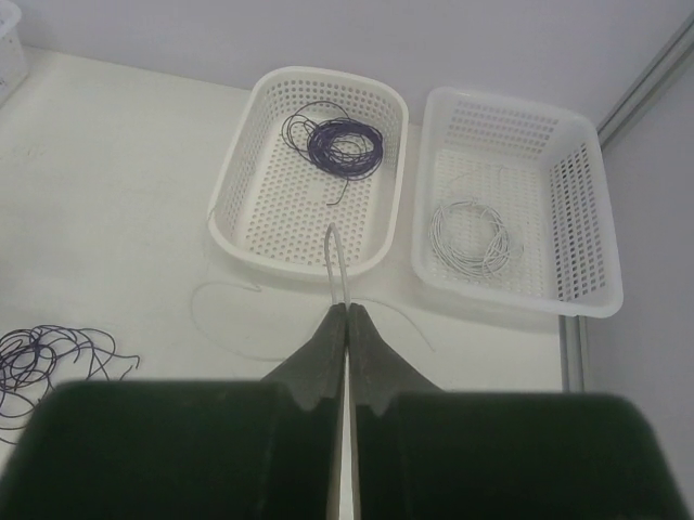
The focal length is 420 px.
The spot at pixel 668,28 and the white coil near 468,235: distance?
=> 36.4 centimeters
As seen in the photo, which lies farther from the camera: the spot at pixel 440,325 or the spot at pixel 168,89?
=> The spot at pixel 168,89
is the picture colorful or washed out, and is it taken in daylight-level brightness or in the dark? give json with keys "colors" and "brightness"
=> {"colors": "washed out", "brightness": "bright"}
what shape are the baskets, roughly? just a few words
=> rectangular with rounded corners
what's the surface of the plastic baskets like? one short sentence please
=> they're covered in rows of small holes.
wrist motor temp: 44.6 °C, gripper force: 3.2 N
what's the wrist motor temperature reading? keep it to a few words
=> 44.6 °c
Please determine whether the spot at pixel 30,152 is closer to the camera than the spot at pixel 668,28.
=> No
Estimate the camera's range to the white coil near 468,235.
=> 65.2 centimeters
